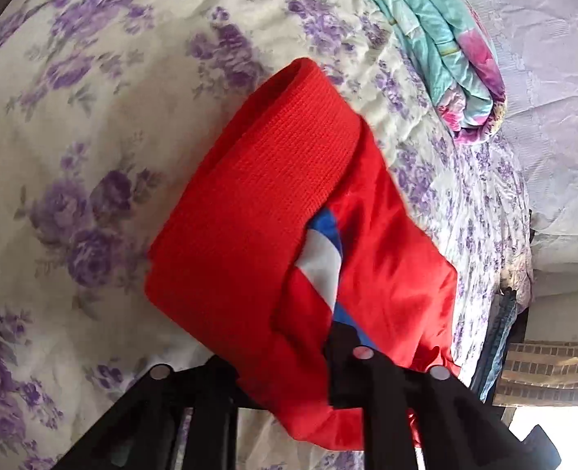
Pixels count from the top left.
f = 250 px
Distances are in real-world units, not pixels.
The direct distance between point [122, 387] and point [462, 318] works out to 45.4 cm.
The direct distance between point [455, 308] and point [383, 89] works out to 31.7 cm.
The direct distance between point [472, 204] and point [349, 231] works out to 42.2 cm.
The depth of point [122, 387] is 6.3 cm.
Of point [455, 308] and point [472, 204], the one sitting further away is point [472, 204].
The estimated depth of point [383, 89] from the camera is 17.1 cm.
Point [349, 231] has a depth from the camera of 12.0 cm.
